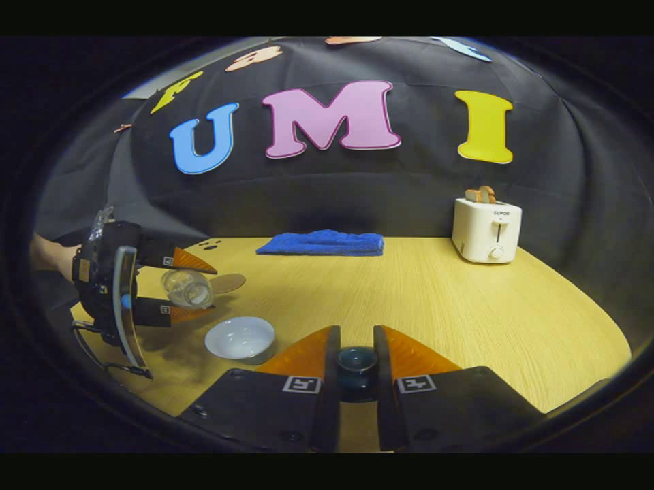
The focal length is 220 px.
Give me the depth of the white toaster at (486,230).
a) 0.377 metres
b) 0.641 metres
a
Which is nearest the camera out of the point at (415,113) and the dark teacup lid at (355,364)?
a) the point at (415,113)
b) the dark teacup lid at (355,364)
b
Give the depth of the table at (462,306) relative to the camera.
a) 0.157 metres
b) 0.286 metres
b
how far past the point at (276,316) is the folded blue cloth at (321,243), depth-wise
a) 0.154 metres
b) 0.550 metres
c) 0.082 metres
d) 0.291 metres
d
If I'm looking through this camera, how far away is the round brown coaster at (229,282)?
a) 0.735 metres
b) 0.322 metres
c) 0.487 metres
d) 1.110 metres
c
